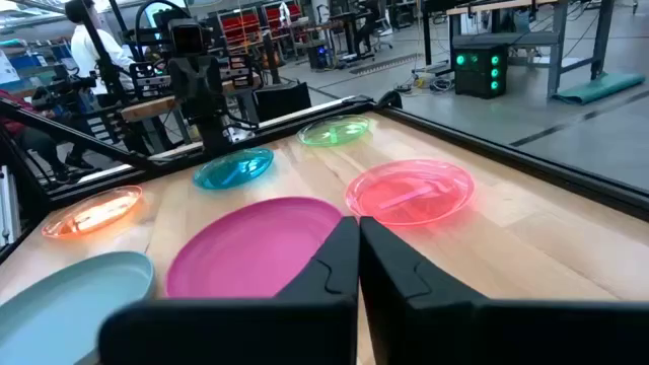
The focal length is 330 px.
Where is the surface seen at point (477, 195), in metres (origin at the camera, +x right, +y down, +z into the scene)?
(0.176, 0.014, 0.378)

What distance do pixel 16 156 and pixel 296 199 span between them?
0.57 m

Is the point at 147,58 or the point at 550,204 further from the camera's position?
the point at 147,58

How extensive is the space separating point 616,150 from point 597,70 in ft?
4.82

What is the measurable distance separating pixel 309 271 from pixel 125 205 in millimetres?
617

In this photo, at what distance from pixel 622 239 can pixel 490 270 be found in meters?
0.11

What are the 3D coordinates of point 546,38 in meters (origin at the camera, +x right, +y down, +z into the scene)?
(1.816, -1.187, 2.668)

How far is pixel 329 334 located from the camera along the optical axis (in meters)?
0.04

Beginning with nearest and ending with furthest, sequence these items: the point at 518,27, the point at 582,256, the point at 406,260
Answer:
the point at 406,260
the point at 582,256
the point at 518,27

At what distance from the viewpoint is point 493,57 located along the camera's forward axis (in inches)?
115.09

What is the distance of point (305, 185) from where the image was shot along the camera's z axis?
1.637ft

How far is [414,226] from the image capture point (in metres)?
0.35

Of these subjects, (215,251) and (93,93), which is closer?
(215,251)

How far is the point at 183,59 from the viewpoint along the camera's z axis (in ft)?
1.62

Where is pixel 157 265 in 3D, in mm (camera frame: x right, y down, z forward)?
(-201, 99, 396)

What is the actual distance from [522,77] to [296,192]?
12.243ft

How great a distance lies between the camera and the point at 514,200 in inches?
13.91

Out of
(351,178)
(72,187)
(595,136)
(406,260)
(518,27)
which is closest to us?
(406,260)

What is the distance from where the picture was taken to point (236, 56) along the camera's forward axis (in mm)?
553

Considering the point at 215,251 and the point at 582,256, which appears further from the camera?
the point at 215,251

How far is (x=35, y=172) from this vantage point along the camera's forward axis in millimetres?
642

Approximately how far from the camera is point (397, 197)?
409 millimetres

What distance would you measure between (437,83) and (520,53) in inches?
32.13
